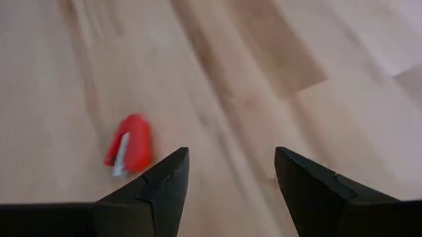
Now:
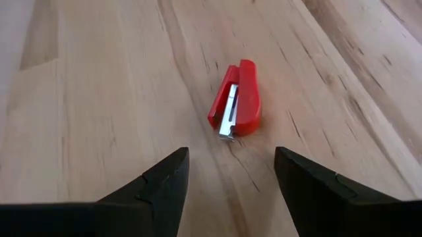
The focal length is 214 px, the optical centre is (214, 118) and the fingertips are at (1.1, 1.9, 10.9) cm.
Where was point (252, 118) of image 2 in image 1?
[136, 162]
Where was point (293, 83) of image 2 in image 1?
[178, 126]
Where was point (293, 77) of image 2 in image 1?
[178, 121]
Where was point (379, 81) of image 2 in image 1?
[242, 119]
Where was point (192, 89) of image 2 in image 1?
[100, 135]
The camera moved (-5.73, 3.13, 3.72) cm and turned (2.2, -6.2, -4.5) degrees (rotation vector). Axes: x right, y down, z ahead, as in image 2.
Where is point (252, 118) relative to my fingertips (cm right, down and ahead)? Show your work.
In image 1: (136, 162)
Lens distortion: small
With the camera's turn undone = (136, 162) rotated by (-2.2, 6.2, 4.5) degrees = (157, 164)
Parallax in x = 157 - 252 = -95 px
Pixels from centre = 157 - 214 = -57 px
Depth = (focal length * move right - pixels from centre * move ahead) / parallax = (214 * (-5.73) - (-57) * 3.72) / (-95) = (-1226.22 - (-212.04)) / (-95) = -1014.18 / (-95) = 10.7 cm
Right of the camera = (x - centre x) * depth / focal length = (252 - 214) * 10.7 / 214 = 1.9 cm
Down from the camera = (y - centre y) * depth / focal length = (118 - 118) * 10.7 / 214 = 0.0 cm
Offset = (right, down, depth) - fingertips = (1.9, 0.0, 10.7) - (1.1, 1.9, 10.9) = (0.8, -1.9, -0.2) cm
If I closed now, would that point be between the fingertips? no
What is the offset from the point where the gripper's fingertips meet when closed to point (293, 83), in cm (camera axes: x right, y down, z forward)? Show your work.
In image 1: (178, 126)
Lens distortion: small
With the camera's turn undone = (178, 126) rotated by (-2.2, 6.2, 4.5) degrees = (201, 132)
Parallax in x = 201 - 293 = -92 px
Pixels from centre = 201 - 214 = -13 px
Depth = (focal length * move right - pixels from centre * move ahead) / parallax = (214 * (-5.73) - (-13) * 3.72) / (-92) = (-1226.22 - (-48.36)) / (-92) = -1177.86 / (-92) = 12.8 cm
Right of the camera = (x - centre x) * depth / focal length = (293 - 214) * 12.8 / 214 = 4.7 cm
Down from the camera = (y - centre y) * depth / focal length = (83 - 118) * 12.8 / 214 = -2.1 cm
Offset = (right, down, depth) - fingertips = (4.7, -2.1, 12.8) - (1.1, 1.9, 10.9) = (3.6, -4.0, 1.9) cm
If I closed now, would that point be between the fingertips? no
